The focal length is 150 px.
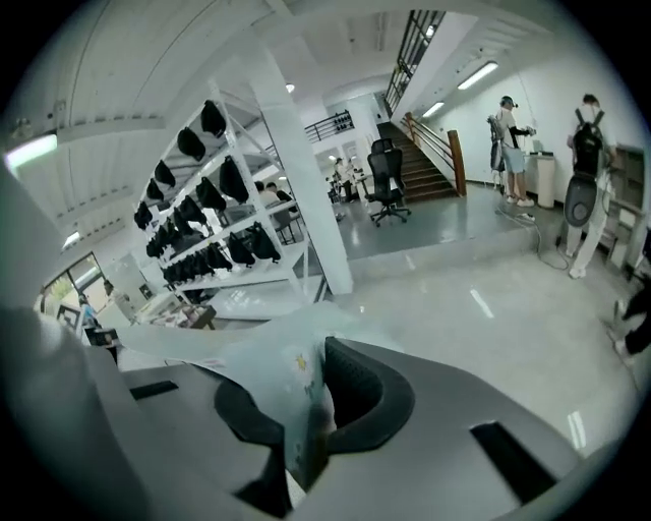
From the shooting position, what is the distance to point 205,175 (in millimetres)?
763

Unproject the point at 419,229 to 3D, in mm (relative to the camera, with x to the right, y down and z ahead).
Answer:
(1139, -390, 1631)

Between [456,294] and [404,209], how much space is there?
159.2 cm

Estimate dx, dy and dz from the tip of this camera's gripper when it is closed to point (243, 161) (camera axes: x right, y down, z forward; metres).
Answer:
(-0.431, -0.611, 0.600)

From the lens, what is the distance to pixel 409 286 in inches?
52.12

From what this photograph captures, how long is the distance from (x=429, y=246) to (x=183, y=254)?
2369mm

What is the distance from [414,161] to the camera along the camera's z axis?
309.7 cm

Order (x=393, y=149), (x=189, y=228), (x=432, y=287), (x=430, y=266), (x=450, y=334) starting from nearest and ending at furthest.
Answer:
(x=450, y=334)
(x=189, y=228)
(x=432, y=287)
(x=430, y=266)
(x=393, y=149)

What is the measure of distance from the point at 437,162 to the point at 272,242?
4001mm

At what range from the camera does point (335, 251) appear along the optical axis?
4.564 feet

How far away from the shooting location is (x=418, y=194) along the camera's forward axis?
2.606 metres

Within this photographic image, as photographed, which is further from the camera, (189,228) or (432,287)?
(432,287)

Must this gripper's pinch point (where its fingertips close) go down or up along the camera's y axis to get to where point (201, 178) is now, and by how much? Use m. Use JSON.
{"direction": "up", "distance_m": 0.587}

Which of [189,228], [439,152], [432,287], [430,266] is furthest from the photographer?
[439,152]

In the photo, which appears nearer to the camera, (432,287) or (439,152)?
(432,287)

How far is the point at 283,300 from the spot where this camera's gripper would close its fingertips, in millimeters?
1500

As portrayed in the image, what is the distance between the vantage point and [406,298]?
47.90 inches

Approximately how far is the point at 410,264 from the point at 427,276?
0.688 ft

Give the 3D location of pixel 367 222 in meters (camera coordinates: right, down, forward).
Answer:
(0.745, -0.671, 2.482)

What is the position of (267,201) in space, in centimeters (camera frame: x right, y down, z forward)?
(-85.2, -91.8, 218.1)

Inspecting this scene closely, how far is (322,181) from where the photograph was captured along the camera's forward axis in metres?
1.165

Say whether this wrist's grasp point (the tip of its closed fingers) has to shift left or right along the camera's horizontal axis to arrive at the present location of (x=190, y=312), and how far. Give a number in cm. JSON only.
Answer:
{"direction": "left", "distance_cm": 88.8}

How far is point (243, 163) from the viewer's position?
0.708 metres

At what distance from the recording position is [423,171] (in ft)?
9.236

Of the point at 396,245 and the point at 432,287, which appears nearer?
the point at 432,287

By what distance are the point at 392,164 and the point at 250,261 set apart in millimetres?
1940

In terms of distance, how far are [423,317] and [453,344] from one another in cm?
29.2
